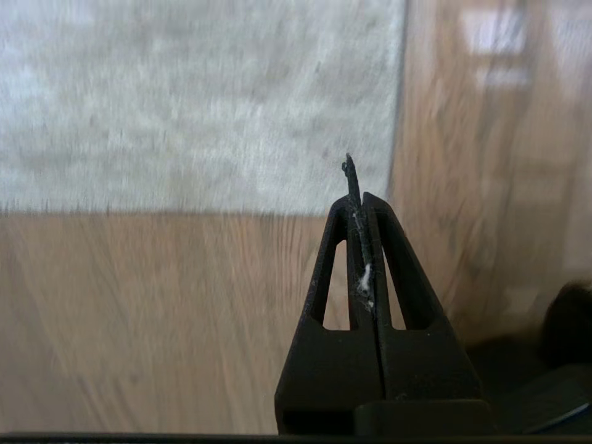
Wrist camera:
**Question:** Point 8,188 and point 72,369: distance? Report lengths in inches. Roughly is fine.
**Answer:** Close to 12 inches.

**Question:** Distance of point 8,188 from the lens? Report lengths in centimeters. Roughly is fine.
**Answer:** Its depth is about 52 centimeters.

